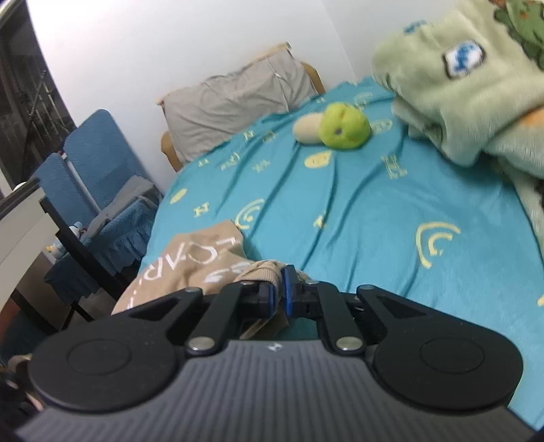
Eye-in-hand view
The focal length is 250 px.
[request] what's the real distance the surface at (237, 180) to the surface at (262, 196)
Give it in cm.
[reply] approximately 15.9 cm
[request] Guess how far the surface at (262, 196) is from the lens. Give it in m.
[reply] approximately 0.487 m
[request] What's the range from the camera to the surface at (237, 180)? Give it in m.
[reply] approximately 0.622 m
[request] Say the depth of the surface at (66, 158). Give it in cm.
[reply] approximately 108.9 cm
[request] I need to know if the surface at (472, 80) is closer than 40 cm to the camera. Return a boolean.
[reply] true
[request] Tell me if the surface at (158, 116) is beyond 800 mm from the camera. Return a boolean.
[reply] true
